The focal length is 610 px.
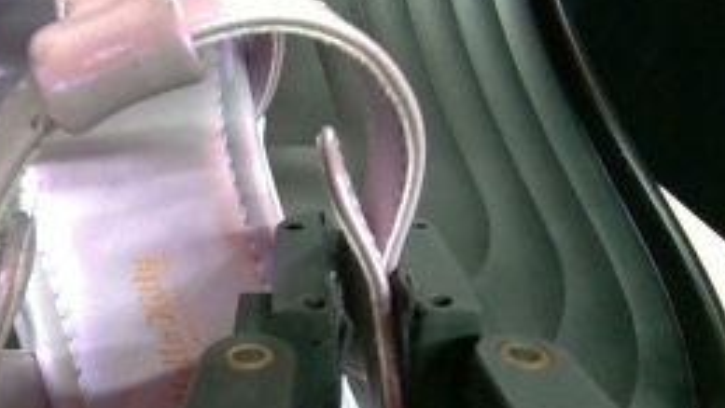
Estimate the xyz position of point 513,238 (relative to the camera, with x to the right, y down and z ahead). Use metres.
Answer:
(0.043, 0.010, 0.183)

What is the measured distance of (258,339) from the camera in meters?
0.074

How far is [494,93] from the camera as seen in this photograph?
19.8 centimetres

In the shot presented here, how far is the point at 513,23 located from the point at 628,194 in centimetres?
6.6

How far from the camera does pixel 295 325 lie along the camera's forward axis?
80 millimetres

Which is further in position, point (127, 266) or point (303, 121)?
point (303, 121)

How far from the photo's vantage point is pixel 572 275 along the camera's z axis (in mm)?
186

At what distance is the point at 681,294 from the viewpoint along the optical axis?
196mm

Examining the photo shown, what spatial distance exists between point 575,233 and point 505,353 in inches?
4.98

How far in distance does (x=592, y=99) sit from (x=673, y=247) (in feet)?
0.172

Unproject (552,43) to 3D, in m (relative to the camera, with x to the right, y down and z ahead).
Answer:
(0.062, -0.053, 0.211)

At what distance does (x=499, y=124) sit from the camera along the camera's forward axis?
0.638 feet

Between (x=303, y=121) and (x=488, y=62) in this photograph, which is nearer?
(x=303, y=121)

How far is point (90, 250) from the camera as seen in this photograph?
10.8cm

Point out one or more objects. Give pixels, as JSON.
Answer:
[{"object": "lilac sandal", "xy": [118, 210]}]

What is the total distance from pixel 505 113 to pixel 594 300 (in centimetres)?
6.2

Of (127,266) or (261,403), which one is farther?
(127,266)

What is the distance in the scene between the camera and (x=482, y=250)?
178 mm
